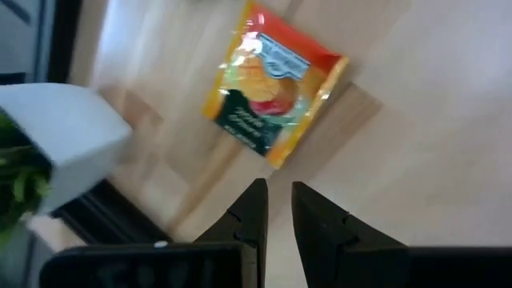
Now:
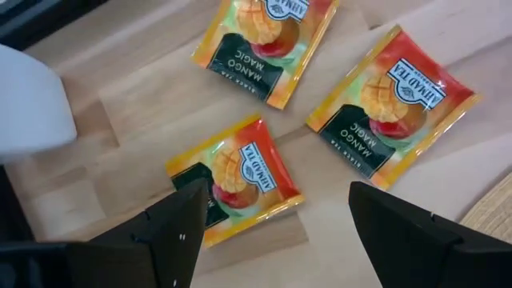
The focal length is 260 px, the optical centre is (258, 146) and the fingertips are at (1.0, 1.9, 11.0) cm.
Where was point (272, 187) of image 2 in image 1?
[307, 68]
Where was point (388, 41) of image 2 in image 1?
out of view
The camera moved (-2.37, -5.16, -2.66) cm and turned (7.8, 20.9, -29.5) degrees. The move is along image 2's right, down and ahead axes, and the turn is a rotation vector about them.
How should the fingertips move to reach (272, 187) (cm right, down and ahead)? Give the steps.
Match in image 1: (307, 68)
Lens distortion: small
Without the rotation = (307, 68) rotated by (-7.8, -20.9, 29.5) degrees = (237, 114)
Shift in y = 114 - 187 = -73 px
Pixels from centre = 114 - 146 = -32 px
Depth = (focal length × move down - pixels from centre × move ahead) / shift = (260 × (-5.16) - (-32) × (-2.66)) / (-73) = (-1341.6 - 85.12) / (-73) = -1426.72 / (-73) = 19.5 cm
Right of the camera = (x - centre x) × depth / focal length = (272 - 258) × 19.5 / 260 = 1.1 cm
Down from the camera = (y - centre y) × depth / focal length = (187 - 146) × 19.5 / 260 = 3.1 cm
From the fingertips = (right, down, depth) - fingertips = (1.1, 3.1, 19.5) - (1.0, 1.9, 11.0) = (0.1, 1.2, 8.5) cm
Between the fingers? no
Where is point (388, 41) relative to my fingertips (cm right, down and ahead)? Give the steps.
Match in image 1: out of view, so can't triangulate
Depth ≈ 17.7 cm
Right of the camera ≈ 9.0 cm
Down from the camera ≈ -7.3 cm
From the fingertips = (right, down, depth) - fingertips = (9.0, -7.3, 17.7) - (1.0, 1.9, 11.0) = (8.0, -9.2, 6.7) cm
Between the fingers? no
